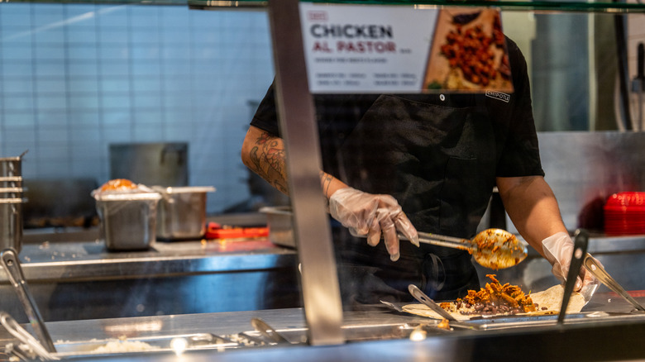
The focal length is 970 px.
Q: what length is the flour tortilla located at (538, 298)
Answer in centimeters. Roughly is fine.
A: 31cm.
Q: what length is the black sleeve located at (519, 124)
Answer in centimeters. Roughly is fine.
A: 25cm.
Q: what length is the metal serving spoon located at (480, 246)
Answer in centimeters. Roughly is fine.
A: 32cm.
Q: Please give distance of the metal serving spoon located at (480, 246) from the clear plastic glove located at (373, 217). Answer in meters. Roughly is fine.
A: 0.22m.
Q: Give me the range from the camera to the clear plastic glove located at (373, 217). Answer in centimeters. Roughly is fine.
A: 163cm.
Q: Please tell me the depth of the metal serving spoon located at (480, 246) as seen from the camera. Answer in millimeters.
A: 1718mm.
